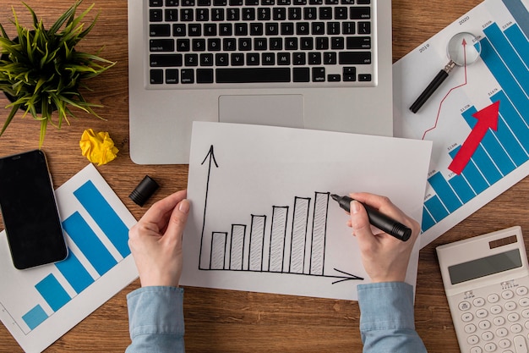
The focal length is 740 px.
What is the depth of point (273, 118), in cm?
94.5
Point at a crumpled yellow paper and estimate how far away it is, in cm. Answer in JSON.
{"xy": [98, 146], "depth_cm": 93.1}
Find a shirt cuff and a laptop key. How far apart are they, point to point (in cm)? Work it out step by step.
Shirt cuff: at (386, 306), depth: about 91.9 cm
Laptop key: at (253, 75), depth: about 93.6 cm
Offset across the image: about 33.5 cm
Depth offset = 93.6 - 91.9 = 1.7 cm
Straight-line distance = sqrt(offset across the image^2 + depth offset^2) = sqrt(33.5^2 + 1.7^2) = 33.5 cm
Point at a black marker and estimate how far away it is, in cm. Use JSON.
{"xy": [378, 219], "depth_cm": 90.7}
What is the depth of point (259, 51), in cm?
93.6
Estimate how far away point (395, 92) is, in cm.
96.3
